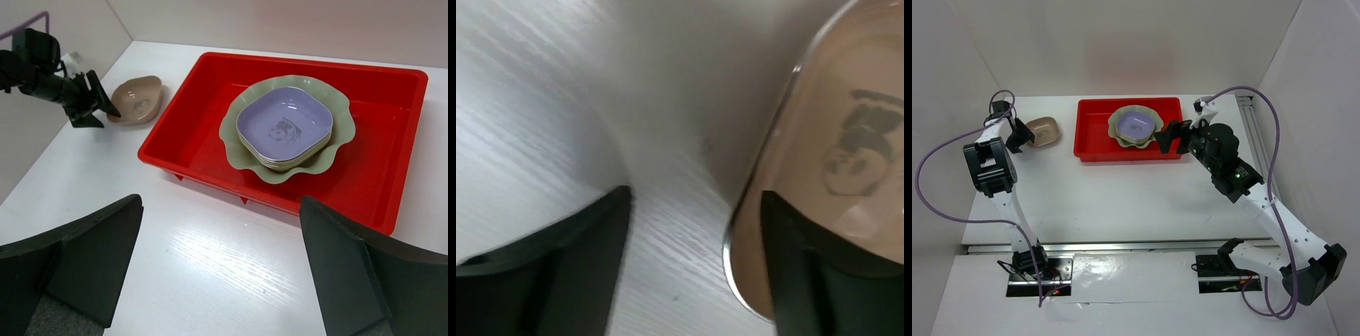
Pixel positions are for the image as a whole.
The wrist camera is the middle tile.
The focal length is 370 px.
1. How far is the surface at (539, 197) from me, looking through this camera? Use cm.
15.4 centimeters
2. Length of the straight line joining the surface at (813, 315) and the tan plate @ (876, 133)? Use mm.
104 millimeters
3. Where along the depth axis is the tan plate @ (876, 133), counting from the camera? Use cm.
14.6 centimeters
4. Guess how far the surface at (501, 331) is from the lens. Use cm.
6.4 centimeters
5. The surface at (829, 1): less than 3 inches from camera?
No
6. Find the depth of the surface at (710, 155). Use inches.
6.0 inches
